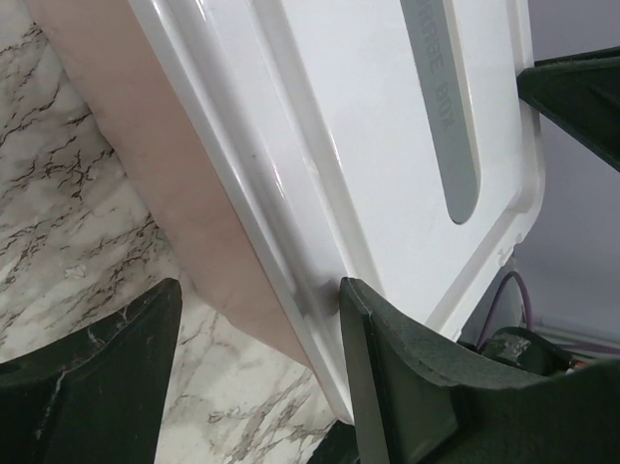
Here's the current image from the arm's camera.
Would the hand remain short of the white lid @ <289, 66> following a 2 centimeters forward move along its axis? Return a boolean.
true
